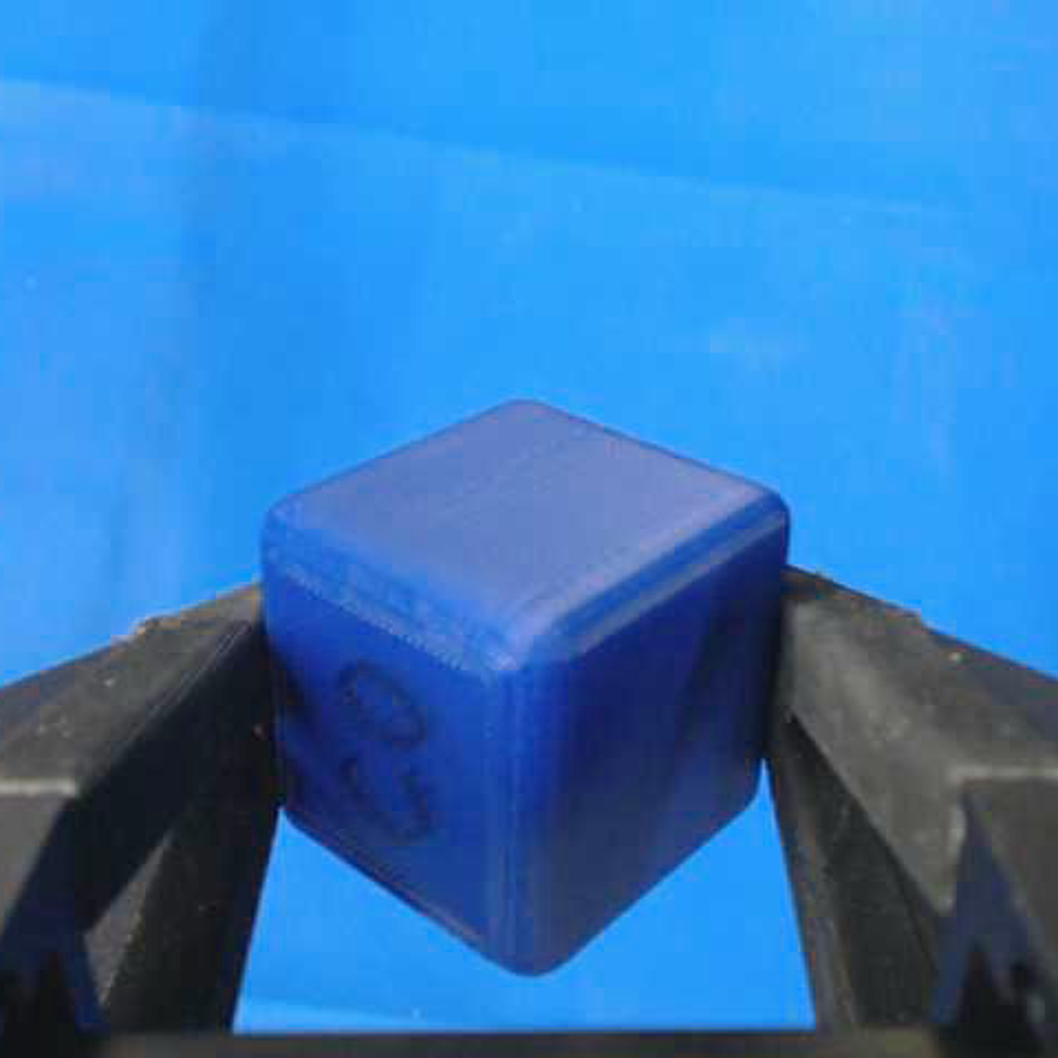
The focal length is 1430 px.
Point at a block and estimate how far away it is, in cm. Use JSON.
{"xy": [521, 611], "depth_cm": 12.2}
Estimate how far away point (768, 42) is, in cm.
51.3
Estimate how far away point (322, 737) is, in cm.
14.3
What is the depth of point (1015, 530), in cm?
43.5
